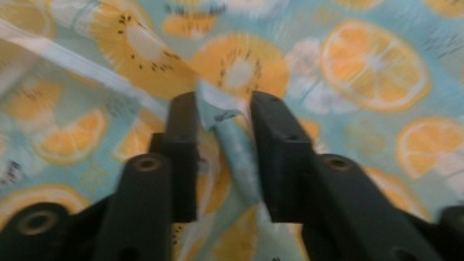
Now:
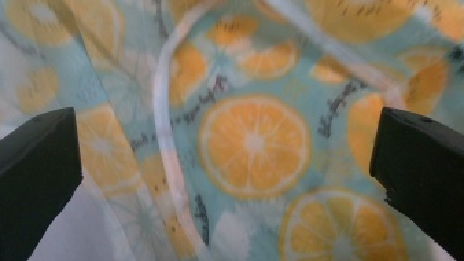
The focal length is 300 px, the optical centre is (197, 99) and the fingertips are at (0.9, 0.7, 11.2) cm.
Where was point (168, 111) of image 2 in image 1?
out of view
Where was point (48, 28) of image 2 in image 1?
out of view
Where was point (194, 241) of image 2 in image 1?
out of view
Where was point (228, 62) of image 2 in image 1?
[25, 143]
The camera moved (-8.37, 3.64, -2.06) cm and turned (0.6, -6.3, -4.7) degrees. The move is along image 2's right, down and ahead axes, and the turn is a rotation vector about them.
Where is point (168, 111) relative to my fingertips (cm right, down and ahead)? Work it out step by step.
Match in image 1: out of view, so can't triangulate
Depth ≈ 15.7 cm
Right of the camera = (x - centre x) · depth / focal length = (168 - 197) · 15.7 / 300 = -1.5 cm
Down from the camera = (y - centre y) · depth / focal length = (111 - 99) · 15.7 / 300 = 0.6 cm
From the fingertips = (right, down, depth) - fingertips = (-1.5, 0.6, 15.7) - (0.9, 0.7, 11.2) = (-2.4, -0.1, 4.5) cm
Would the fingertips close on that exact spot? no
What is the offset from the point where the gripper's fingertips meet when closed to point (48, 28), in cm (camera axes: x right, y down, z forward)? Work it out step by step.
Match in image 1: out of view, so can't triangulate
Depth ≈ 19.2 cm
Right of the camera = (x - centre x) · depth / focal length = (48 - 197) · 19.2 / 300 = -9.5 cm
Down from the camera = (y - centre y) · depth / focal length = (28 - 99) · 19.2 / 300 = -4.5 cm
From the fingertips = (right, down, depth) - fingertips = (-9.5, -4.5, 19.2) - (0.9, 0.7, 11.2) = (-10.4, -5.2, 8.0) cm
Would the fingertips close on that exact spot? no
